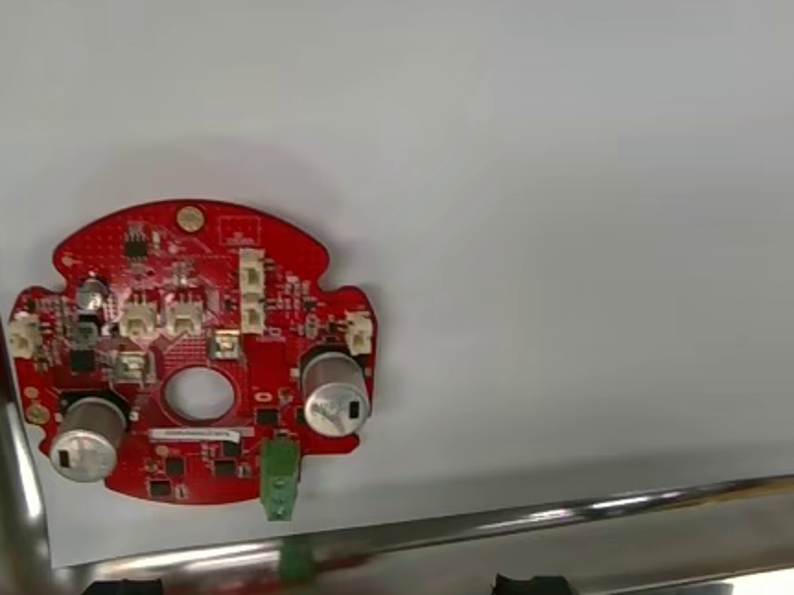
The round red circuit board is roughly 0.091 m across.
